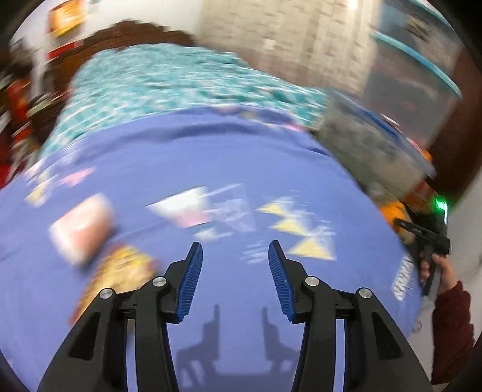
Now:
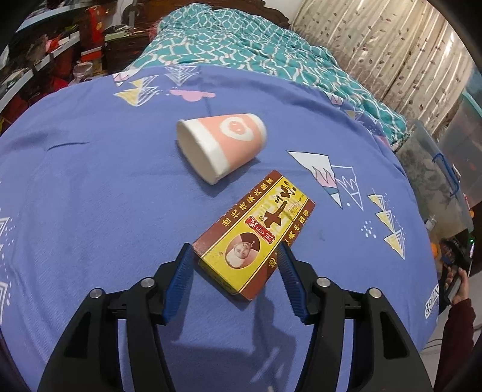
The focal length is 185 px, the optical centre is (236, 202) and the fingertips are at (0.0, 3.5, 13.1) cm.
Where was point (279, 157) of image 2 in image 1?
[140, 216]
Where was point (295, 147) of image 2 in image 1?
[160, 195]
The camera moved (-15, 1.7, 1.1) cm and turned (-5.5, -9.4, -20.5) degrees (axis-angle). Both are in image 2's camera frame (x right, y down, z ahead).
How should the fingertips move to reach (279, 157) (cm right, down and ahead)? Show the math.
Same point in image 1: (140, 216)
Lens distortion: too large to triangulate
Depth by eye ≈ 25.0 cm
Right of the camera ≈ 6.1 cm
Down from the camera ≈ -6.3 cm
Offset = (right, down, depth) - fingertips = (6.1, -6.3, 25.0) - (0.0, 3.5, 13.1) = (6.1, -9.8, 11.9) cm
Between the fingers? no
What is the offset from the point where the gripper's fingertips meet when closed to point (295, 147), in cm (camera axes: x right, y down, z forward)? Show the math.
Same point in image 1: (160, 195)
Lens distortion: too large to triangulate
Depth by eye ≈ 27.6 cm
Right of the camera ≈ 9.4 cm
Down from the camera ≈ -8.8 cm
Offset = (right, down, depth) - fingertips = (9.4, -8.8, 27.6) - (0.0, 3.5, 13.1) = (9.4, -12.3, 14.5) cm
Between the fingers? no
